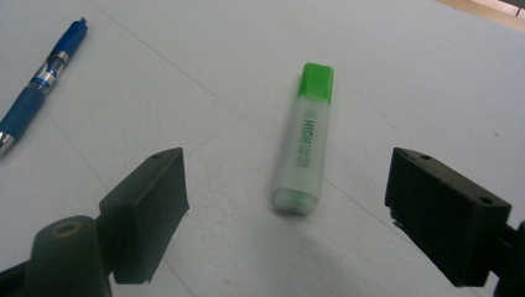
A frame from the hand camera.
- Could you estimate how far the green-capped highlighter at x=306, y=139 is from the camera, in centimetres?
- ~16.2 cm
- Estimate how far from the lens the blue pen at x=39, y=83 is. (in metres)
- ~0.182 m
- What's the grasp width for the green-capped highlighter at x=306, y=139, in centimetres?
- ~2.6 cm
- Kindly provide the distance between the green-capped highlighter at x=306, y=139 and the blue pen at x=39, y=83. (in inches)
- ~7.2 in
